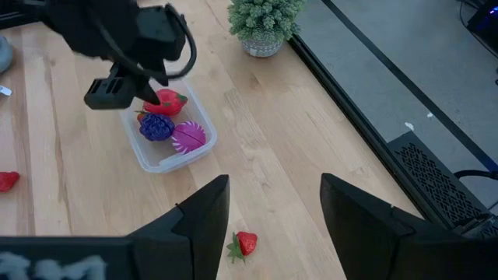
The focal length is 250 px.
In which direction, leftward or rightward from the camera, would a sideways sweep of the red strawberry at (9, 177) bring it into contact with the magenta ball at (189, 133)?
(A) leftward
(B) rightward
B
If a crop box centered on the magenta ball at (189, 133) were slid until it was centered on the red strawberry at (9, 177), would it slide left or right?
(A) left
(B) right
A
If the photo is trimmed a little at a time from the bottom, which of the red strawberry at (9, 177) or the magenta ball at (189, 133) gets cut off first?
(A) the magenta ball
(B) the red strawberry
B
